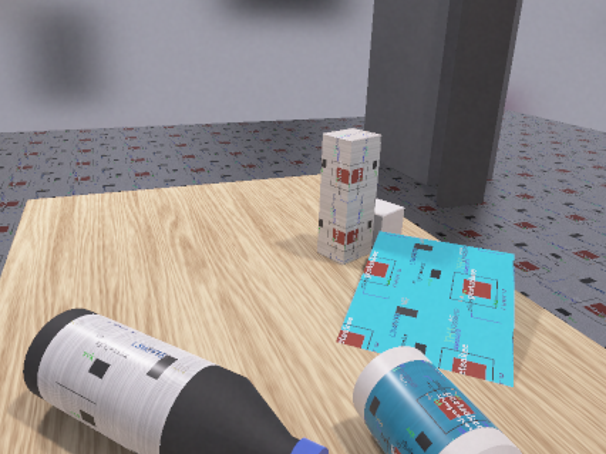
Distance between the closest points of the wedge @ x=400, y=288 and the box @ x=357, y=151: 0.015 m
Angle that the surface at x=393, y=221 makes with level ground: 89°
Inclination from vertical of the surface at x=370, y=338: 78°
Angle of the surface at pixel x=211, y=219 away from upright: 90°
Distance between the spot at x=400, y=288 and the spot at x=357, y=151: 0.147 m
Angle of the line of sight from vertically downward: 67°
